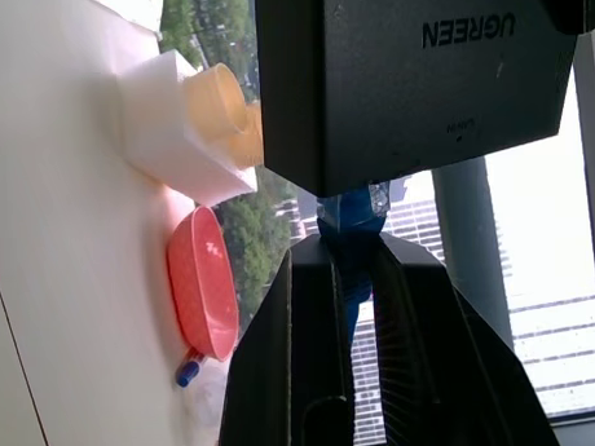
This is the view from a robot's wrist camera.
Give the depth of the spot at [80, 18] relative to the camera. Measure in cm. Answer: 41.0 centimeters.
So how far away from us is the spot at [421, 256] in this picture in cm? Answer: 8.1 centimeters.
Along the viewing direction, how far away is the spot at [149, 142] in cm? Answer: 44.8 centimeters.
